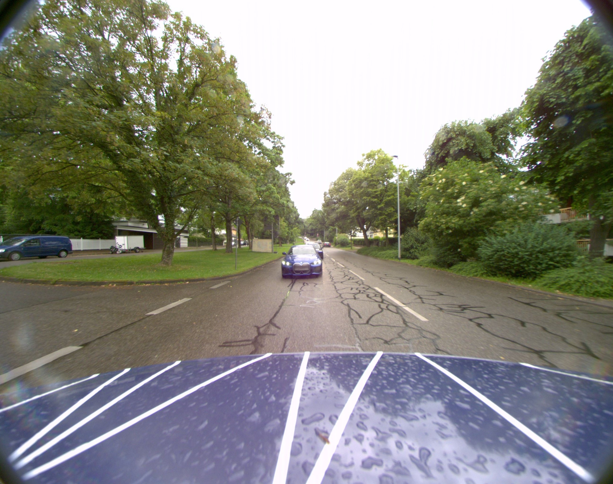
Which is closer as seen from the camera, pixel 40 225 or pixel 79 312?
pixel 79 312

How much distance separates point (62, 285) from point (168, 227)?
5048mm

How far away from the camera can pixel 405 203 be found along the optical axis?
76.1ft

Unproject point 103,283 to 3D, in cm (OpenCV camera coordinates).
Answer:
(-747, 143, 786)

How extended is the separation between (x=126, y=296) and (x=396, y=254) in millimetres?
18086

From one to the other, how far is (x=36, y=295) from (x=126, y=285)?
2108mm

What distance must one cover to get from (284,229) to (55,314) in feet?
123

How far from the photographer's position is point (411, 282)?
8621 mm

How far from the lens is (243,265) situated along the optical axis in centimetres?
1525

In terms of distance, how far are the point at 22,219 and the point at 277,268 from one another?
92.7 ft

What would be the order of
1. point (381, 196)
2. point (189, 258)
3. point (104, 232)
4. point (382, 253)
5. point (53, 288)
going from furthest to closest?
point (104, 232) → point (381, 196) → point (382, 253) → point (189, 258) → point (53, 288)

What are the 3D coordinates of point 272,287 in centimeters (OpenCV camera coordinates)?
(-135, 164, 815)

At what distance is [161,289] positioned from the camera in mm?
7927

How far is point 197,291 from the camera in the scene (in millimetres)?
7835

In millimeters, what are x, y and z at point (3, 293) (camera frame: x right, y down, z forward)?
(-9495, 1526, 6712)

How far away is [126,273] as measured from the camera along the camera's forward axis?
10.4 m

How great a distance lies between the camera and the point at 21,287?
749 cm

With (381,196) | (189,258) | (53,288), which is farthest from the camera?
(381,196)

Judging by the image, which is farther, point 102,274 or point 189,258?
point 189,258

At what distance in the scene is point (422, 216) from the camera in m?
23.3

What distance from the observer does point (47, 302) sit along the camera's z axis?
19.8 feet

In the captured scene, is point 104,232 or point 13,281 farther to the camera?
point 104,232

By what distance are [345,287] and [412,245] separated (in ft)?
39.2
